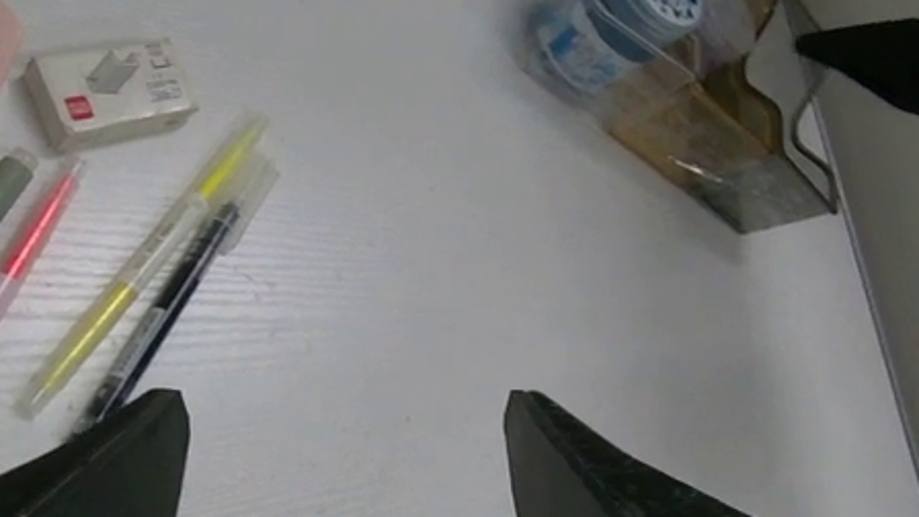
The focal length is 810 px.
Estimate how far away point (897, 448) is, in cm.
63.4
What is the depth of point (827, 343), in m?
0.60
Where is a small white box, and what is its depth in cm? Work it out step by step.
Pixel: (103, 93)
Endpoints: (35, 106), (186, 77)
Span in the image = sqrt((186 - 35)^2 + (106 - 77)^2) = 154 px
Real span ≈ 5.7 cm
Distance from the camera = focal length * real span / span in the image = 810 * 5.7 / 154 = 30.0 cm
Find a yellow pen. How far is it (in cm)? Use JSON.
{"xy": [185, 216], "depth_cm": 30.5}
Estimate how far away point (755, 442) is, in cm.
51.1
